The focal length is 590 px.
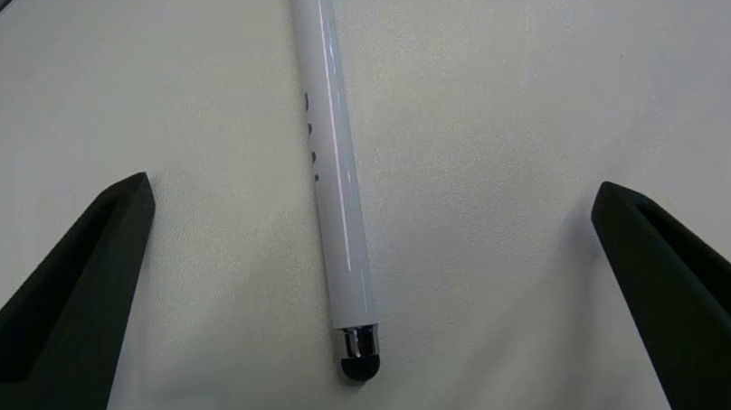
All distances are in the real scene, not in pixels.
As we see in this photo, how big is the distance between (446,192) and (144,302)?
65mm

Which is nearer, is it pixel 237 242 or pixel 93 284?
pixel 93 284

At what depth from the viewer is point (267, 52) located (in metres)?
0.124

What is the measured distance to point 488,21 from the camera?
5.25 inches

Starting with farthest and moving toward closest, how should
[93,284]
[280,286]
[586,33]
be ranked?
[586,33] → [280,286] → [93,284]

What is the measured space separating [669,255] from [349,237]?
0.185ft

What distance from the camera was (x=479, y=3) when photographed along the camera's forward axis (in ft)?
0.439

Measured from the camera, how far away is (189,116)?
0.392 feet

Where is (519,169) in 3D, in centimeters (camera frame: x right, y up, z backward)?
(3.3, 0.8, -12.8)

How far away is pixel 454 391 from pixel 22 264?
89 mm

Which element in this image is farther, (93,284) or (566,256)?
(566,256)

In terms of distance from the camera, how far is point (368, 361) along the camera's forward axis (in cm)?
11.4

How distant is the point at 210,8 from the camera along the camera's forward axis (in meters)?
0.124

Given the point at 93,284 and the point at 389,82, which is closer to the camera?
the point at 93,284

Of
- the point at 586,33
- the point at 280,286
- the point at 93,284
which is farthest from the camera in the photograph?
the point at 586,33

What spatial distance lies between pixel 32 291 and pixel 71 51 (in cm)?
5.9

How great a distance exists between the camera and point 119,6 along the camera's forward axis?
121 millimetres

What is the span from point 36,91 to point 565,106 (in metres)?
0.112

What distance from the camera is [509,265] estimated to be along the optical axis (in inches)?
4.87

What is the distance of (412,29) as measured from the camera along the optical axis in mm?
130

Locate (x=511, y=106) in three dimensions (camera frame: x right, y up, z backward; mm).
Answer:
(32, 22, -130)

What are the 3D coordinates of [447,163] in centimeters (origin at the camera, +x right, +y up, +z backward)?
(1.7, 0.9, -12.6)
